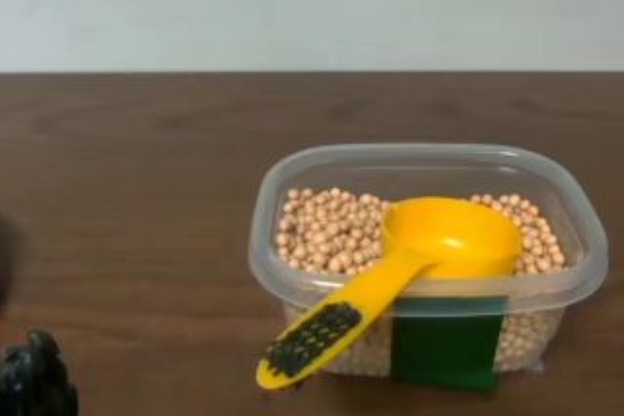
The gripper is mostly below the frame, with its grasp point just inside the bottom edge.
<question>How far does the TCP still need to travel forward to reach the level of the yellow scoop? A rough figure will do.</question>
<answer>approx. 7 inches</answer>
